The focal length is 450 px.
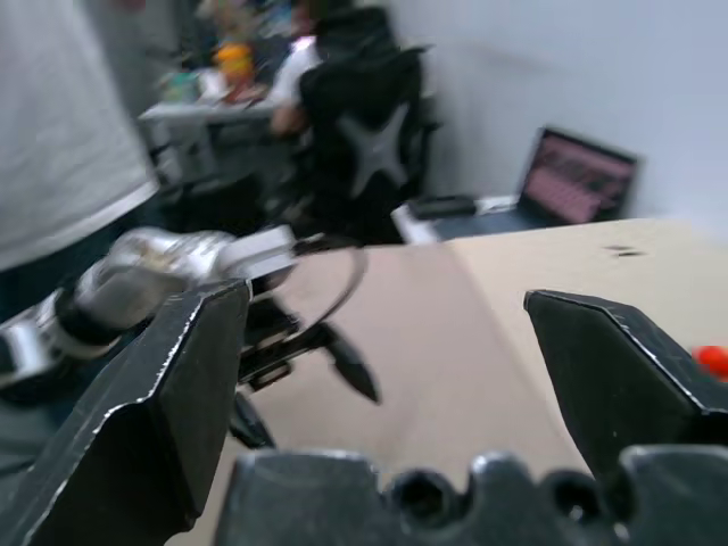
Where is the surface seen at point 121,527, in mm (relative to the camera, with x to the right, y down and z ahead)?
(-29, 31, 55)

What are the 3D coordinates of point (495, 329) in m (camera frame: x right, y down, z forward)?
(0.166, 0.068, 0.547)

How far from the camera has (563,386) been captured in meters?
0.088

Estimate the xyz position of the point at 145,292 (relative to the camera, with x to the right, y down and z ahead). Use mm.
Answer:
(-164, 15, 344)

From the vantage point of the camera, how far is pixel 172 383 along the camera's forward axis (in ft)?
0.202

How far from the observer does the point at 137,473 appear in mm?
59

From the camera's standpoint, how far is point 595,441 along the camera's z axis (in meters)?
0.077

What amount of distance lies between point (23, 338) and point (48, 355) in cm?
2.5

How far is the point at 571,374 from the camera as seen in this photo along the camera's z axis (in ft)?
0.280

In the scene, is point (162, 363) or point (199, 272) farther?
point (199, 272)

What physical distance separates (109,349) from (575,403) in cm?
41.7

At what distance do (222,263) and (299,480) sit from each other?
270mm

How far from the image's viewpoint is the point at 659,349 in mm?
67

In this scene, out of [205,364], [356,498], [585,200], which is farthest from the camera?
[585,200]

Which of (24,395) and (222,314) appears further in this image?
(24,395)

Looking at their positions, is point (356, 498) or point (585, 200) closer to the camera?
point (356, 498)

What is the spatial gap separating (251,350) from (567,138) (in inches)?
38.21

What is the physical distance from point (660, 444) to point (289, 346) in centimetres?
27.8

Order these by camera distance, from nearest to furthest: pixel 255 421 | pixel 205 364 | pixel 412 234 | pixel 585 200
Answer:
pixel 205 364, pixel 255 421, pixel 585 200, pixel 412 234

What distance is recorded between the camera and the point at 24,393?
0.384 m

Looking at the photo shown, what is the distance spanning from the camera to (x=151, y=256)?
0.337m

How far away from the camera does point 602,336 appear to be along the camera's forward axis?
0.076 m
